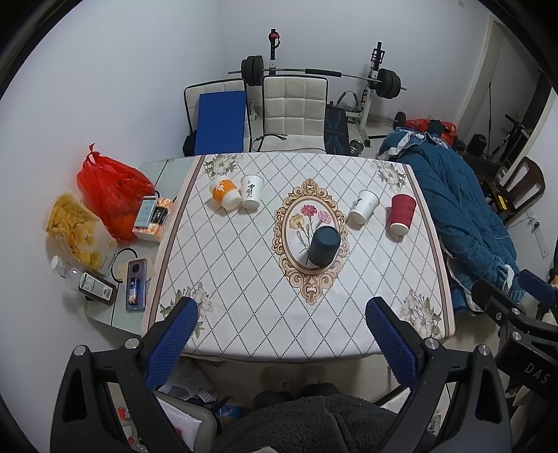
distance camera to point (290, 348) (cm)	44.0
estimated depth of point (370, 129) (cm)	212.0
point (153, 207) depth estimate (cm)	56.5
nearest pick (point (131, 259), point (354, 153))	point (131, 259)
